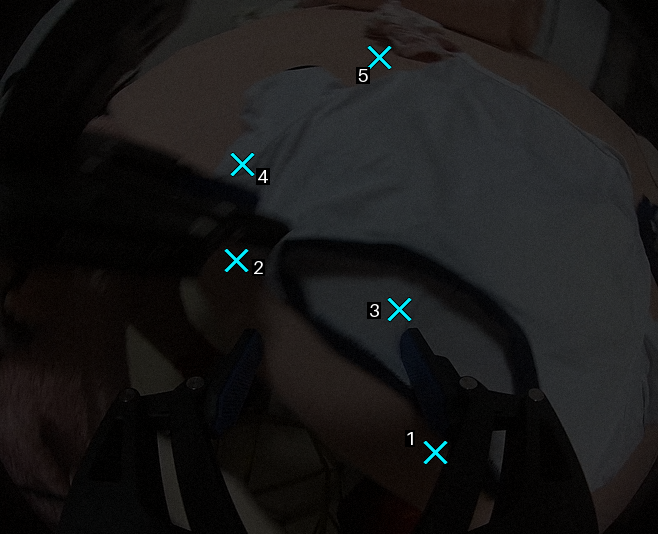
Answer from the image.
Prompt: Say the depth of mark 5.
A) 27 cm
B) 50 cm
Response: A

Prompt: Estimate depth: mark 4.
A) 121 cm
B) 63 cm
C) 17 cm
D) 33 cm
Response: C

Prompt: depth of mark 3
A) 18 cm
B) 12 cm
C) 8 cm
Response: B

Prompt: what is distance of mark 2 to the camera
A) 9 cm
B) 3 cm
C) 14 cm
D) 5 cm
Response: C

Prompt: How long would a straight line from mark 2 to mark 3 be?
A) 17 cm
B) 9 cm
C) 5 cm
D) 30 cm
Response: B

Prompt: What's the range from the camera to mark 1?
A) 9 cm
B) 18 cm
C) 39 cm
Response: A

